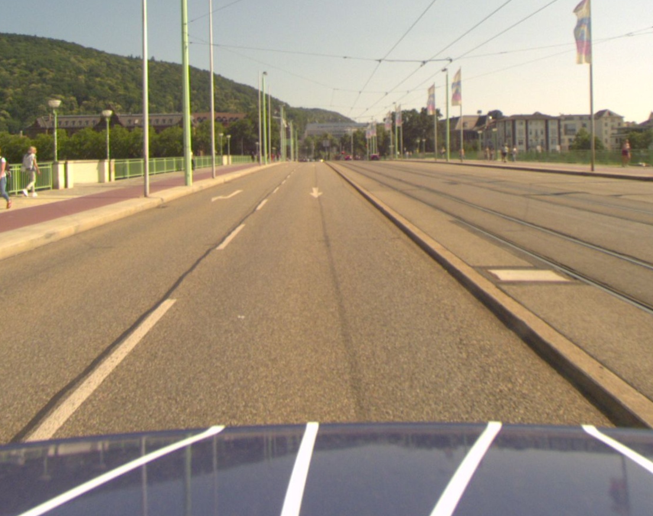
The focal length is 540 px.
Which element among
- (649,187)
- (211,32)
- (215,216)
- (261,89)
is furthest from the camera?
(261,89)

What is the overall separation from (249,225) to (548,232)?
6221 millimetres

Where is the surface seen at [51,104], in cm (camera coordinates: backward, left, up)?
(-1980, 1068, 589)

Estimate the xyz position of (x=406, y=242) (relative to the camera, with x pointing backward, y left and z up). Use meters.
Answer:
(-9.46, -1.35, 0.30)

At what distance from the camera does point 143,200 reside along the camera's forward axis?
1734 cm

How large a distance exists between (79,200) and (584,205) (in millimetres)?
14961

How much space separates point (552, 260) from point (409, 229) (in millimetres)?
3202

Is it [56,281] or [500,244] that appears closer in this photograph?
[56,281]

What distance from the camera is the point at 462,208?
13.8 m

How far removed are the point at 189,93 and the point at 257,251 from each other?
52.1ft

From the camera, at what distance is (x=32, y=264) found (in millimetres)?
8700

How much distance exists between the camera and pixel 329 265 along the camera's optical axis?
7912 mm

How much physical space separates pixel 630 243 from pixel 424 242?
3.15 meters

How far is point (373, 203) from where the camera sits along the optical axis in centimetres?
1518

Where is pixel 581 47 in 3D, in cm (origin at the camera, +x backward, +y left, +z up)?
(-2804, -1383, 1139)

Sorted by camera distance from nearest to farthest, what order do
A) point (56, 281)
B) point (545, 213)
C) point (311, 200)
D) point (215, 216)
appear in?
1. point (56, 281)
2. point (545, 213)
3. point (215, 216)
4. point (311, 200)

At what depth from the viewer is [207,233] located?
37.4ft

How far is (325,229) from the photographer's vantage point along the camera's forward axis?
37.3 feet

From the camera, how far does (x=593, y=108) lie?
28.9 m

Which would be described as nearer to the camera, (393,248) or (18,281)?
(18,281)

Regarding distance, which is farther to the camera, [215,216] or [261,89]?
[261,89]

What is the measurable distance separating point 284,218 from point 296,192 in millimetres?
8047

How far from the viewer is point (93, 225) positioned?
38.9 feet
